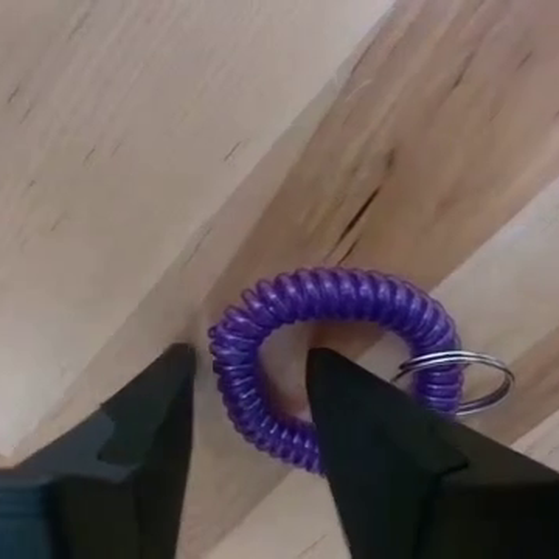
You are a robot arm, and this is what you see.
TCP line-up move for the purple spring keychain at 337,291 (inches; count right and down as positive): 0, -1
